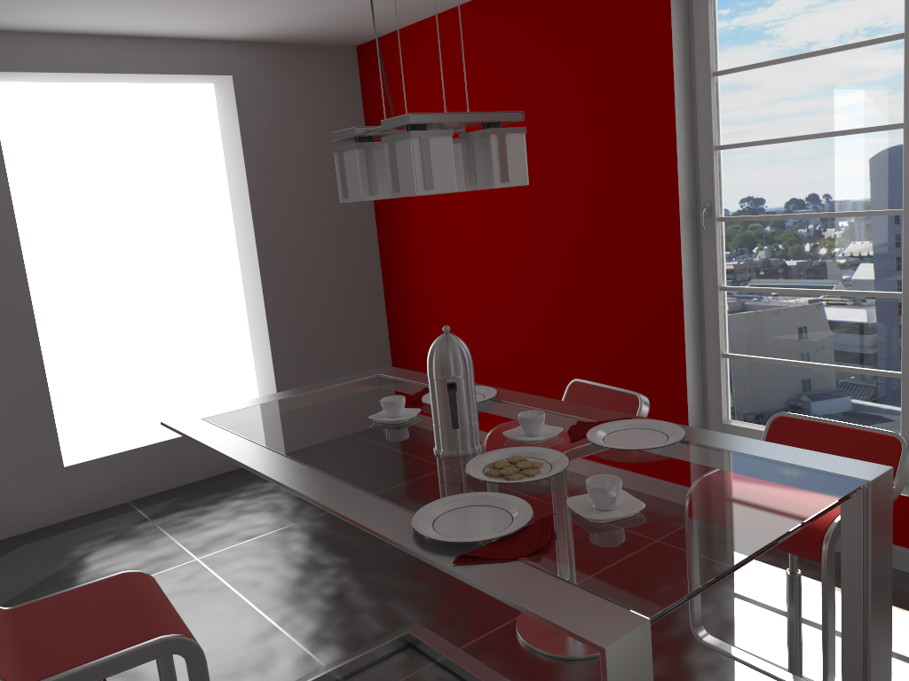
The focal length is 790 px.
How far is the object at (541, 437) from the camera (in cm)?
183.2
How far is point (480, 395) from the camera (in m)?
2.213
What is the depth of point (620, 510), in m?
1.378
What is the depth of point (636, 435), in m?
1.734
